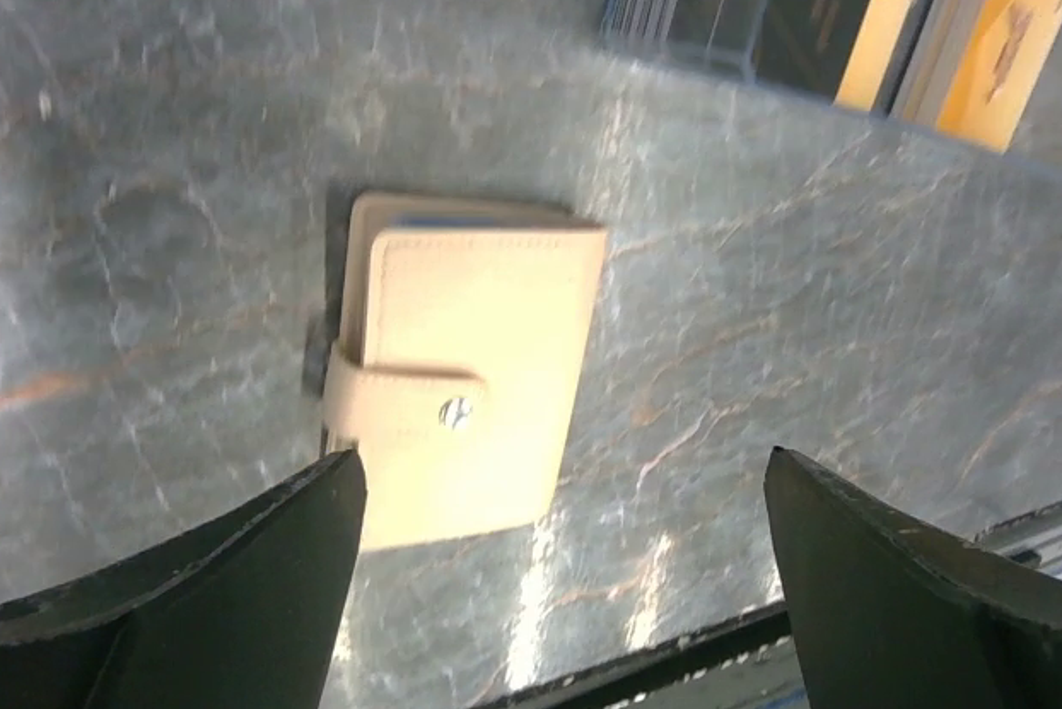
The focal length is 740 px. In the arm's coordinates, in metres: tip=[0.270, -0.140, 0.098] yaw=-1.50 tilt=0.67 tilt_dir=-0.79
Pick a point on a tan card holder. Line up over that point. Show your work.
Tan card holder: at (468, 292)
Where the gripper would land: (433, 341)
Offset right in the picture: about 0.011 m
Offset up in the picture: about 0.012 m
Picture right, in the arm's axes = (cos(yaw), sin(yaw)) = (cos(-1.50), sin(-1.50)) = (0.071, -0.997)
Picture up, in the arm's axes = (-sin(yaw), cos(yaw)) = (0.997, 0.071)
Move = offset right * picture right + offset up * picture up = 0.011 * (0.071, -0.997) + 0.012 * (0.997, 0.071) = (0.013, -0.010) m
Goal = tip + move = (0.270, -0.140) + (0.013, -0.010) = (0.283, -0.150) m
Length of the move = sqrt(0.013^2 + (-0.010)^2) = 0.016 m
Lined up already (within 0.02 m)? 0.016 < 0.02, so yes
